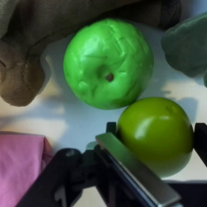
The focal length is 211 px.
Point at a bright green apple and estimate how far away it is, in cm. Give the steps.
Pixel: (108, 61)
Edges: (71, 89), (145, 40)
Apparent span = √((145 − 71)² + (89 − 40)²) = 89 px
Physical span ≈ 7.5 cm
Distance = focal length × physical span ÷ apparent span = 211 × 7.5 ÷ 89 = 17.8 cm
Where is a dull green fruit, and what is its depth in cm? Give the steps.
Pixel: (156, 135)
Edges: (131, 104), (188, 161)
Apparent span = √((188 − 131)² + (161 − 104)²) = 81 px
Physical span ≈ 6.0 cm
Distance = focal length × physical span ÷ apparent span = 211 × 6.0 ÷ 81 = 15.6 cm
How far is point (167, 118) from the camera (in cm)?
14.8
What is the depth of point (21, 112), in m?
0.239
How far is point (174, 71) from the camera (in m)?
0.228
